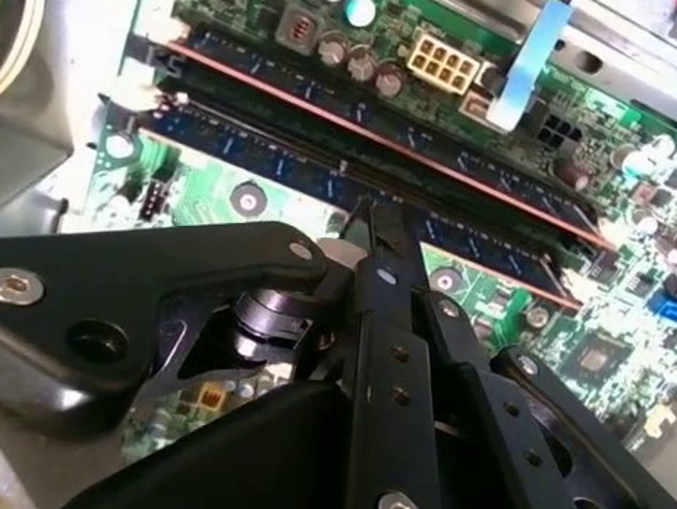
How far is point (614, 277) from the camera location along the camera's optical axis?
207mm

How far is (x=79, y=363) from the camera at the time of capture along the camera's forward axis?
66 millimetres

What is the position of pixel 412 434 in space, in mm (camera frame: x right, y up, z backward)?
(10, -23, -75)

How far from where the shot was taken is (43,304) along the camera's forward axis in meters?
0.071

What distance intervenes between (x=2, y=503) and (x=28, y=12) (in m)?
0.150

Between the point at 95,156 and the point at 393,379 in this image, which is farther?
the point at 95,156

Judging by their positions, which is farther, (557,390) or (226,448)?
(557,390)

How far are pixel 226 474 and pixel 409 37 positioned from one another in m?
0.137

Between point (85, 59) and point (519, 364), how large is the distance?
158 millimetres

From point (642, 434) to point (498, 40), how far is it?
17.9 centimetres

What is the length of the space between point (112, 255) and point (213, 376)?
0.031 metres

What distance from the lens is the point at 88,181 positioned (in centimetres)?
20.0

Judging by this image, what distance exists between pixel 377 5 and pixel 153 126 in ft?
0.232

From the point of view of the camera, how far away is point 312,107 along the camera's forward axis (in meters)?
0.152

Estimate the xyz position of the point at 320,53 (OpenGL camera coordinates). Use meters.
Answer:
(-0.005, 0.056, -0.162)

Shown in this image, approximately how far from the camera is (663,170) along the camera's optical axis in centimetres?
18.7

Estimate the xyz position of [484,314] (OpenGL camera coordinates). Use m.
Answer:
(0.055, -0.023, -0.215)

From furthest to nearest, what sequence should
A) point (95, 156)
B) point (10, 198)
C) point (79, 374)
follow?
point (95, 156) → point (10, 198) → point (79, 374)

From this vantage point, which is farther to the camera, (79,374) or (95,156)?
(95,156)

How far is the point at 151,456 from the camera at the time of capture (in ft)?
0.215

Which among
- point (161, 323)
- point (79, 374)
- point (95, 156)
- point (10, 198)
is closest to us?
point (79, 374)

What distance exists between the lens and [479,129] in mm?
180

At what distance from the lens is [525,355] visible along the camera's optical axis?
11.9 centimetres
